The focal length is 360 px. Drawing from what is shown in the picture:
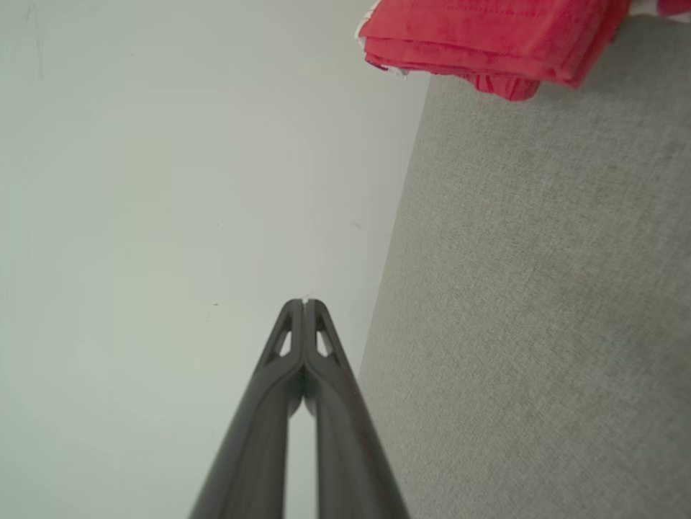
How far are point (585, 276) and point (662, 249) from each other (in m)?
0.034

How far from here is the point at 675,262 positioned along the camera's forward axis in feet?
0.420

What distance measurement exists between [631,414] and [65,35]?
600mm

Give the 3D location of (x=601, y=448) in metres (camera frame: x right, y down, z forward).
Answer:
(0.103, 0.076, 0.151)

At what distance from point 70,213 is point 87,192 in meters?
0.038

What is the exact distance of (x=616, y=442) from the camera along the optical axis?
0.144 meters

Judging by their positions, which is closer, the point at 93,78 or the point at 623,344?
the point at 623,344

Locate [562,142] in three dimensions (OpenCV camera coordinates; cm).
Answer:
(10.5, -5.7, 18.1)

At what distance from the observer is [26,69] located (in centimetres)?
38.0

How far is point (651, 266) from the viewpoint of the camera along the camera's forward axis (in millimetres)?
136

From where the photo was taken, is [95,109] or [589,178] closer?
[589,178]

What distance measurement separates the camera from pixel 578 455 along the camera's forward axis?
0.160 metres

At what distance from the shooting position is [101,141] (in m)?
0.415

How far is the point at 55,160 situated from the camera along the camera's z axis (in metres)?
0.408

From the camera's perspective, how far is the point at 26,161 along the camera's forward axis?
15.97 inches

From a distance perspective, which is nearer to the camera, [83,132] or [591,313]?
[591,313]

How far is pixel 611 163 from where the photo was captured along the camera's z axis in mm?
153

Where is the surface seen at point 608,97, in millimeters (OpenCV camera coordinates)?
(110, -68, 156)

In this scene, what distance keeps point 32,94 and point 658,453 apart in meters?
0.619

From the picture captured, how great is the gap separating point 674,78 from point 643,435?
12.7 centimetres
